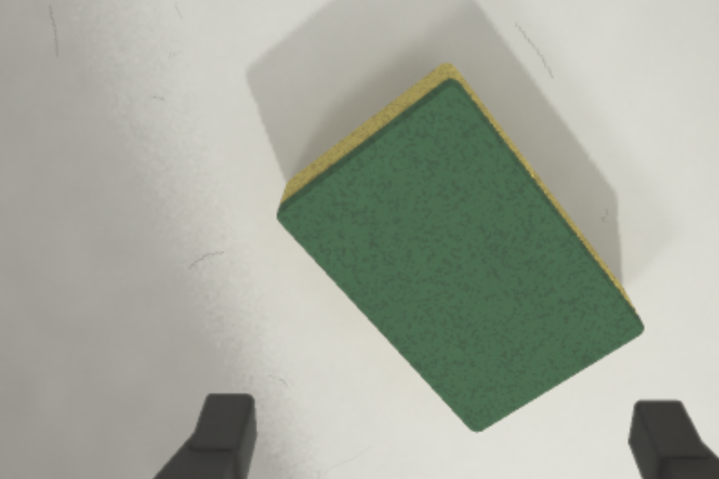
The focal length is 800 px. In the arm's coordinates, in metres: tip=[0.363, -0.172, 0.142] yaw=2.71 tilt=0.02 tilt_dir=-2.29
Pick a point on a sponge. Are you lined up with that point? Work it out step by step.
Sponge: at (457, 252)
Spot straight below the gripper: (426, 236)
Gap right in the picture: about 0.009 m
Gap up in the picture: about -0.005 m
Picture right, in the arm's axes = (cos(yaw), sin(yaw)) = (cos(2.71), sin(2.71)) = (-0.908, 0.418)
Picture up, in the arm's axes = (-sin(yaw), cos(yaw)) = (-0.418, -0.908)
Move = gap right * picture right + gap up * picture up = 0.009 * (-0.908, 0.418) + (-0.005) * (-0.418, -0.908) = (-0.006, 0.008) m
Target = tip + move = (0.363, -0.172) + (-0.006, 0.008) = (0.357, -0.164) m
Length of the move = sqrt((-0.006)^2 + 0.008^2) = 0.010 m
Lined up (within 0.02 m)? 0.010 < 0.02, so yes
